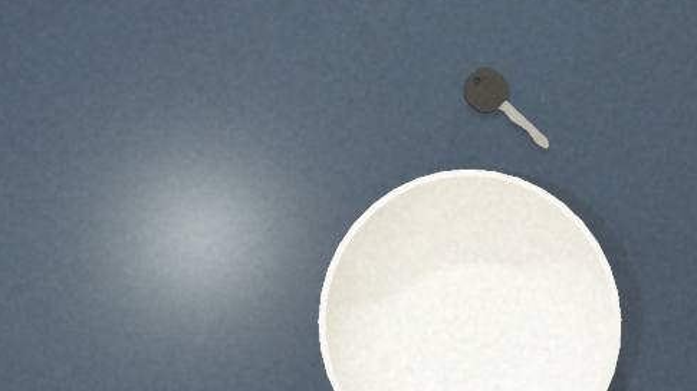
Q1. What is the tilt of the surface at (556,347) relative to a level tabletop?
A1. around 40°

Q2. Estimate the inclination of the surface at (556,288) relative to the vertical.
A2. around 50°

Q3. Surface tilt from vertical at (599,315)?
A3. around 28°

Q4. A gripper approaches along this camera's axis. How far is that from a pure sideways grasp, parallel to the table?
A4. around 85°

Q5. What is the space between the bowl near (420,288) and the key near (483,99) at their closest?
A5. around 3.7 centimetres

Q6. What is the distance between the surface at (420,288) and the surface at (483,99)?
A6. around 10.0 centimetres

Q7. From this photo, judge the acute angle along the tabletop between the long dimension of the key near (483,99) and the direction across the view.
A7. around 44°

